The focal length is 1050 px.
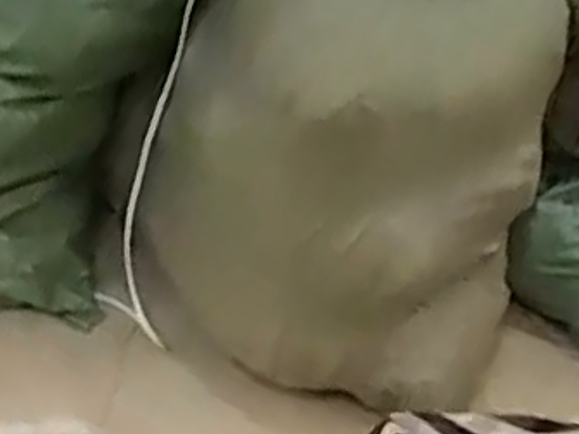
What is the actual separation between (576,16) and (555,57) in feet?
0.16

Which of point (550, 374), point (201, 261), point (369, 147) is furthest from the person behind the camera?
point (550, 374)

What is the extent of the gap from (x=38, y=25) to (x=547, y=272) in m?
0.60

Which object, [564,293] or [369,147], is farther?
[564,293]

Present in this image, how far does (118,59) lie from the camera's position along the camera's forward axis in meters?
1.08

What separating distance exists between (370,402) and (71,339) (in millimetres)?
355

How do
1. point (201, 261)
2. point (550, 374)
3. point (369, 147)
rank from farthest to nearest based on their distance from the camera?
1. point (550, 374)
2. point (201, 261)
3. point (369, 147)

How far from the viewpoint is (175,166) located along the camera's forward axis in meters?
1.09

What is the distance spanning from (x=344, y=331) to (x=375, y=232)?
0.12 m

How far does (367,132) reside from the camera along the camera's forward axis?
92.0 cm

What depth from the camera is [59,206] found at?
45.82 inches

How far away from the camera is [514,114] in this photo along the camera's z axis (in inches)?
40.36

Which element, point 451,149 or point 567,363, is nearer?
point 451,149

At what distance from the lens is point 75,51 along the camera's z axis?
3.509ft

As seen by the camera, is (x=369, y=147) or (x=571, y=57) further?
(x=571, y=57)

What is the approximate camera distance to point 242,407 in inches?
42.66

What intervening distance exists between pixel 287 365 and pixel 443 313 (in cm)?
16.8

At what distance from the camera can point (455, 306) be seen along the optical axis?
40.94 inches

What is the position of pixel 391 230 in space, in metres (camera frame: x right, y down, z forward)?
(0.096, 0.013, 0.984)

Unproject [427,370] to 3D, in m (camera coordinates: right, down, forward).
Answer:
(0.141, 0.157, 1.061)

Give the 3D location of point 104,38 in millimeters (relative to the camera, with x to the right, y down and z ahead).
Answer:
(-183, -176, 1060)

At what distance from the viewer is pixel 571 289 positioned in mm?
1136

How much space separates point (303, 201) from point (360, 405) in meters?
0.24
